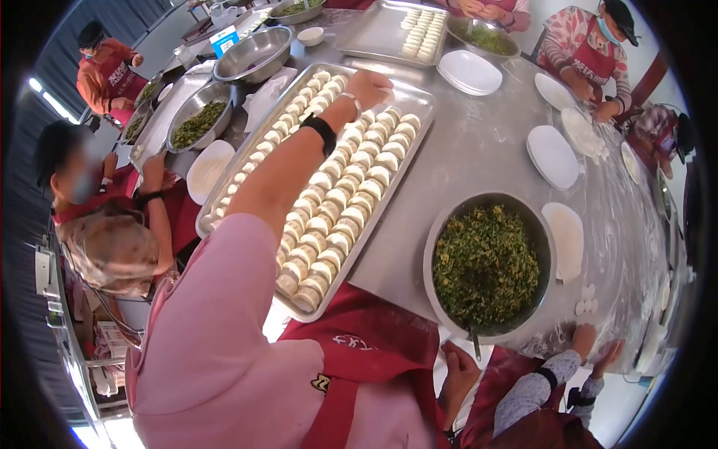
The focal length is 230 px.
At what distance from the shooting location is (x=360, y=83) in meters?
0.340

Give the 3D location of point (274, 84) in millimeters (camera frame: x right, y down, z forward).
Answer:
(-238, -395, 582)

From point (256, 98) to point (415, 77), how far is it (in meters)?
0.490

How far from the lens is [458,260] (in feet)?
1.257

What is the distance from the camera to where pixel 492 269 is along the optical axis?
14.02 inches

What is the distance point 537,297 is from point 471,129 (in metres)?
0.432

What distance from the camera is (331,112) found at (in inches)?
12.34

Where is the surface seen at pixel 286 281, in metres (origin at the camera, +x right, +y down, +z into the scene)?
(-0.134, 0.133, 0.437)

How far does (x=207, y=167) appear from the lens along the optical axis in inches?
21.74

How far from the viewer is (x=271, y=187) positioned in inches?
9.10

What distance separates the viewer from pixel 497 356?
0.462m

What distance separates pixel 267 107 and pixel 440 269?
0.616 metres

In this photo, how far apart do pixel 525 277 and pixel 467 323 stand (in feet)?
0.459

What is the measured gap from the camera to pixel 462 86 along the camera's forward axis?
1.698 ft

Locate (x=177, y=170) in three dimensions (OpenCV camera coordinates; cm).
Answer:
(-63.3, -16.1, 64.2)

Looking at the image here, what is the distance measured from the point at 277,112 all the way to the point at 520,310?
75.7 centimetres

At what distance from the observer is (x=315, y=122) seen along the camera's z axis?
294mm

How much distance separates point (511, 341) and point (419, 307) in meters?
0.258
